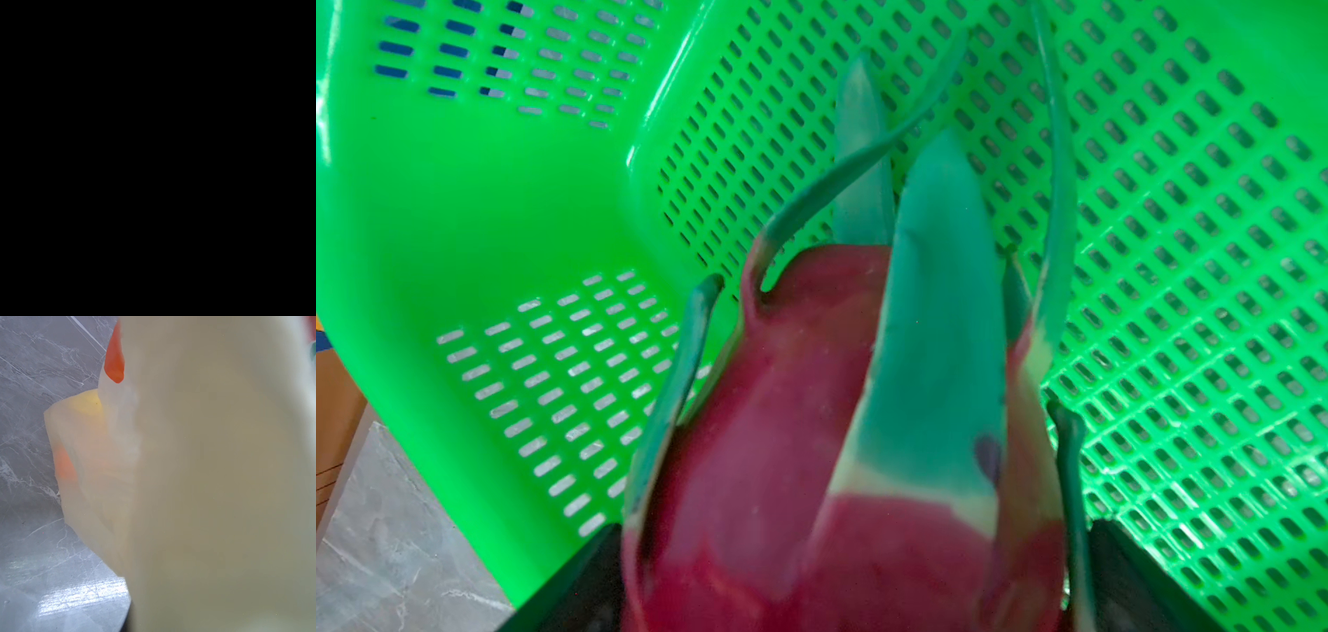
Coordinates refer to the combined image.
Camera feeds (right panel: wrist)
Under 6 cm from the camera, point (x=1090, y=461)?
No

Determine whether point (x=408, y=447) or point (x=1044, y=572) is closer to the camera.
point (x=1044, y=572)

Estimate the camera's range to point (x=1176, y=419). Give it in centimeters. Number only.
14.0

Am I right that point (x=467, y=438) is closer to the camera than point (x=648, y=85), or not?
Yes

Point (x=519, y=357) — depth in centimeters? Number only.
17.1

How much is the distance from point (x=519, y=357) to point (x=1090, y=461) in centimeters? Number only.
19.5

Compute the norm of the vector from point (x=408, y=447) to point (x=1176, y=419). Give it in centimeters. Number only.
23.2

